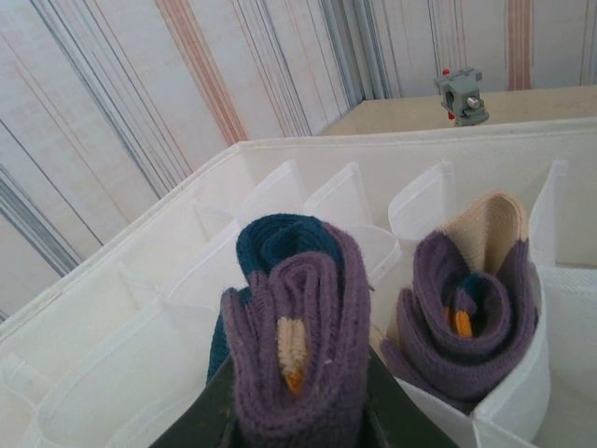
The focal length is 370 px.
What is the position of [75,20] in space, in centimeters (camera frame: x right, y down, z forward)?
(-22.2, -20.3, 36.3)

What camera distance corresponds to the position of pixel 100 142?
0.396 metres

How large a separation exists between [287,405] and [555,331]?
0.504 feet

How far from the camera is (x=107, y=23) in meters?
0.384

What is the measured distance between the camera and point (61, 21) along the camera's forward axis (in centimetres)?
35.5

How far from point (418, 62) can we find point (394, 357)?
0.581 meters

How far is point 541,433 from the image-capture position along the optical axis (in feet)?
0.577

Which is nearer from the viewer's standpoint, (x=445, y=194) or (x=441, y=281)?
(x=441, y=281)

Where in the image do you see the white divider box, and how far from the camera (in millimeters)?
(121, 299), 258 millimeters

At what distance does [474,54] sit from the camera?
539 mm

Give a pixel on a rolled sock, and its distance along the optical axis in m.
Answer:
(294, 327), 0.078 m

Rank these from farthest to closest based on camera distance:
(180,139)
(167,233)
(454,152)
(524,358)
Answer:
(180,139), (167,233), (454,152), (524,358)

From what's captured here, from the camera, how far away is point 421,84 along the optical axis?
61.9cm

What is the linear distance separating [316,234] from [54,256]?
0.383m

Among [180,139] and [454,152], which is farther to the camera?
[180,139]

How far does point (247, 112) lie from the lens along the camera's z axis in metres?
0.524

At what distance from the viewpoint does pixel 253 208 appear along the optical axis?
28.5 cm

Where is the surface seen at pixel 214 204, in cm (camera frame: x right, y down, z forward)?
(-7.1, -1.5, 31.8)

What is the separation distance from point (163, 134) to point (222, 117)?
0.089m
